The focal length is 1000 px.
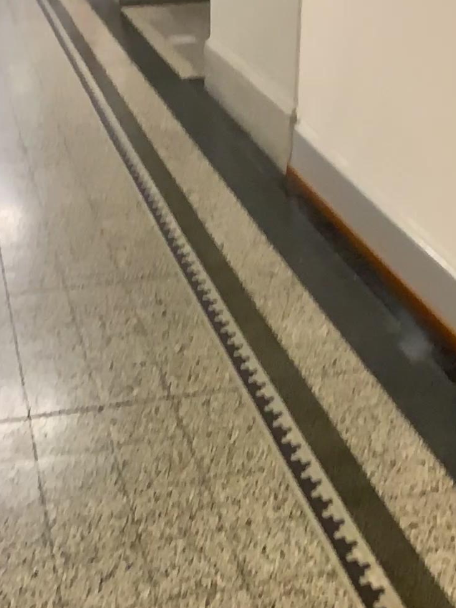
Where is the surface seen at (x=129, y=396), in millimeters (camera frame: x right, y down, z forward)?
(-284, 266, 2847)

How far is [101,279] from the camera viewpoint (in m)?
3.55

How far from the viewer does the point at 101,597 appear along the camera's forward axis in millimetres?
2100

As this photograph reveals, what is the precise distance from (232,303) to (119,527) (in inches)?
48.0

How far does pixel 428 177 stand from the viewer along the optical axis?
10.7 feet

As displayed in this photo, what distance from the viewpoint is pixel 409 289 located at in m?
3.41

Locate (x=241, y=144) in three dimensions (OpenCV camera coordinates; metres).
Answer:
(0.06, -0.77, 4.93)

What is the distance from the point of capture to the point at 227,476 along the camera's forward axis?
2.50m

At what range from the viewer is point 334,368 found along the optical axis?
9.79ft

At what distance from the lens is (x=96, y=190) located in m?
4.36

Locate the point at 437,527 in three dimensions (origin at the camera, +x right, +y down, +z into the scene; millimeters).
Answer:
(494, 526, 2320)

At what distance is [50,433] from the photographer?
2.67 metres

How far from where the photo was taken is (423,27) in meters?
3.17
